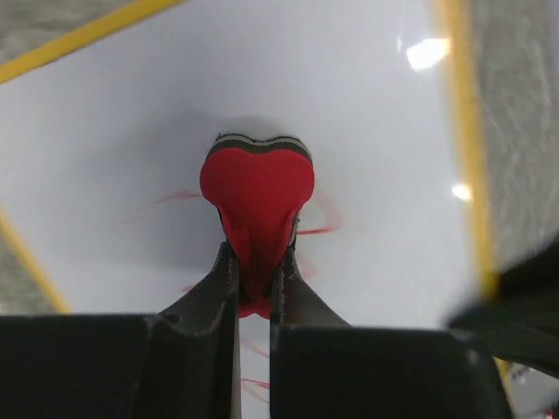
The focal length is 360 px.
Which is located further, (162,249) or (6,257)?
(6,257)

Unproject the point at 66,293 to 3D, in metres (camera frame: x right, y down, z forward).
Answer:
(-0.104, 0.041, 0.174)

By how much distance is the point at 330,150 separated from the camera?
0.13 m

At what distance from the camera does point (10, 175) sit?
147 millimetres

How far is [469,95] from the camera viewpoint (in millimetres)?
387

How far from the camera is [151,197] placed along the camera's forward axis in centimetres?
14.9

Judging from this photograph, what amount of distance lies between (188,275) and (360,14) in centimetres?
12.3

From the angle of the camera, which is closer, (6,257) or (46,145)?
(46,145)

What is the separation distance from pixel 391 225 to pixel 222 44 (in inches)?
3.55

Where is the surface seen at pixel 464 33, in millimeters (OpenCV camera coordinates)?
(188, -179, 365)

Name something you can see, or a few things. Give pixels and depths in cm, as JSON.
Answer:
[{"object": "red-and-black eraser", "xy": [257, 185], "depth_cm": 11.7}]

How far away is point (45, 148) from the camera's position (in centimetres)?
14.1

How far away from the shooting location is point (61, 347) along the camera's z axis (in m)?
0.04

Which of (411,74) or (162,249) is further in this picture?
(162,249)

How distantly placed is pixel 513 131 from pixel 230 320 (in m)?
0.49

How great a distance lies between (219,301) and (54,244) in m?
0.12

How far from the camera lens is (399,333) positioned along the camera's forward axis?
0.04 meters

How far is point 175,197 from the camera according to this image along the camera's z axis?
0.488 feet
